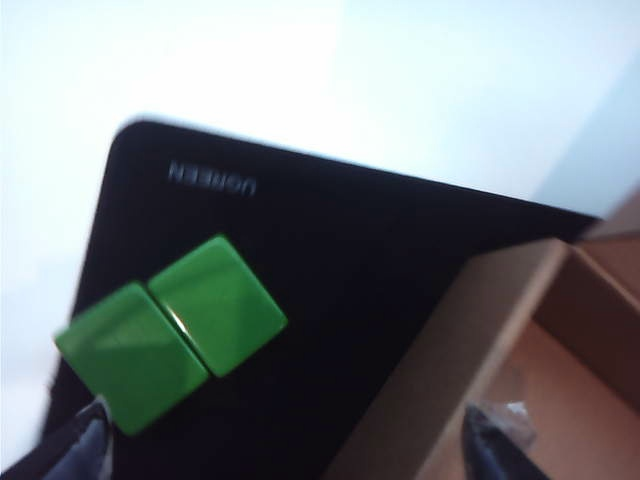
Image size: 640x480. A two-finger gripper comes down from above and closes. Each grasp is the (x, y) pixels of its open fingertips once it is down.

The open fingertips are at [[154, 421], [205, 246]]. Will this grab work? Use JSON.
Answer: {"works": false, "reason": "too_narrow"}

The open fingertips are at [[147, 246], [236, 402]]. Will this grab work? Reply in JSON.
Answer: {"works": true}

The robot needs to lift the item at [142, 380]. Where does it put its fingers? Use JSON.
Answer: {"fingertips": [[133, 257], [229, 402]]}

